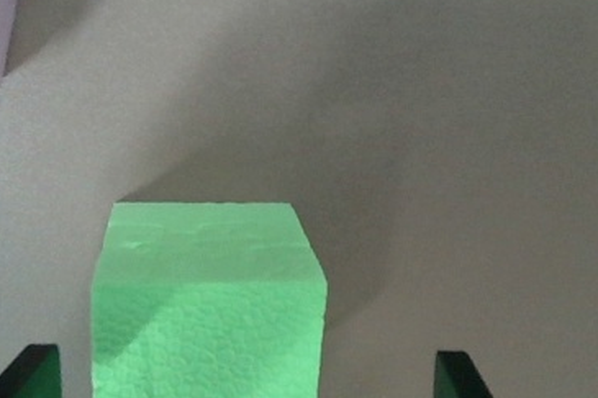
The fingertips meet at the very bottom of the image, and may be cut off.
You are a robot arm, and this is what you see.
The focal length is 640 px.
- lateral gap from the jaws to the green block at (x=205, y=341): Left 10mm
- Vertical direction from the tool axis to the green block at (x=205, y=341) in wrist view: Up
